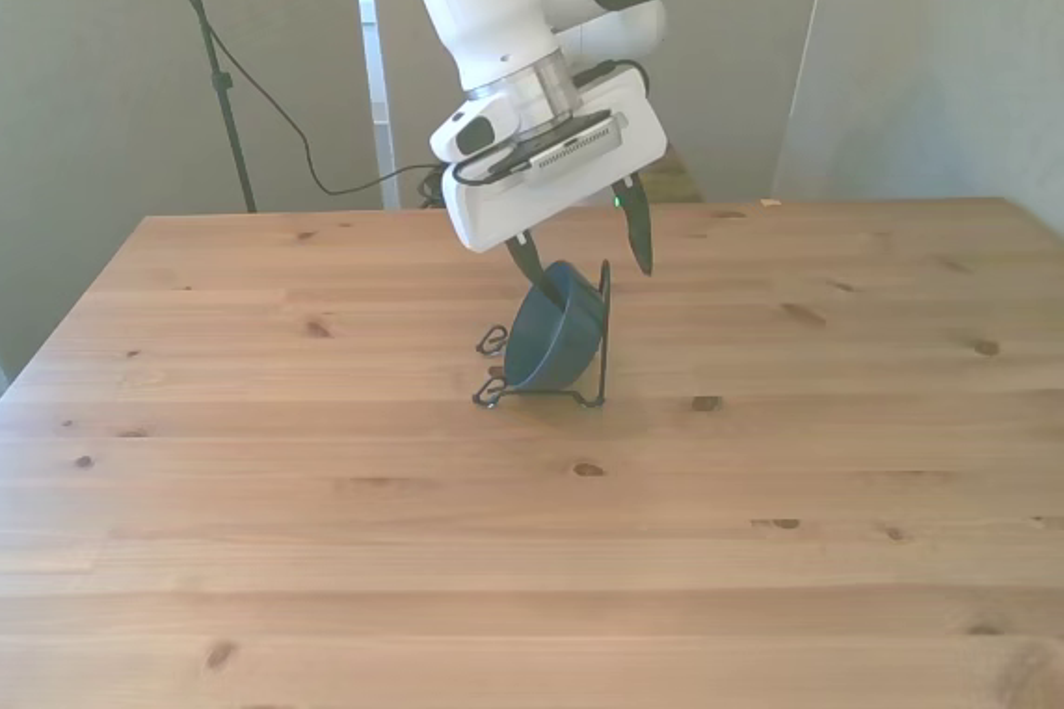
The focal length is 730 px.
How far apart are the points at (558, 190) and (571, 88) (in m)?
0.09
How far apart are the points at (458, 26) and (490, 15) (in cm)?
2.6
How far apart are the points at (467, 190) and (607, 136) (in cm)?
13.0
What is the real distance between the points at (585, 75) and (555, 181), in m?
0.09
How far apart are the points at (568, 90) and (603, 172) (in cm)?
8.1
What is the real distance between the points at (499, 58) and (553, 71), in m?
0.04
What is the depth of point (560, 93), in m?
0.58
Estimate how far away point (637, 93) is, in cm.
61.9
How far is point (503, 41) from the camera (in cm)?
56.1
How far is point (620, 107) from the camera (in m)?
0.62
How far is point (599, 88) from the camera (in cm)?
61.6
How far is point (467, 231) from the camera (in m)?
0.61
